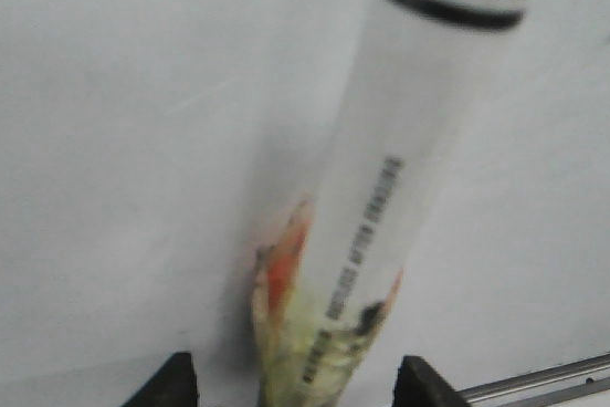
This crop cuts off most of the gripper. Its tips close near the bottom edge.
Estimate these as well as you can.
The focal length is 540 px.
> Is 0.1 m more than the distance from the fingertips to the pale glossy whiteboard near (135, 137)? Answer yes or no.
yes
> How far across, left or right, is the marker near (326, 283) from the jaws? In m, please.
right: 0.005 m
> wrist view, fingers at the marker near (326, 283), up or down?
up
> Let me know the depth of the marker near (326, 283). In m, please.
about 0.081 m
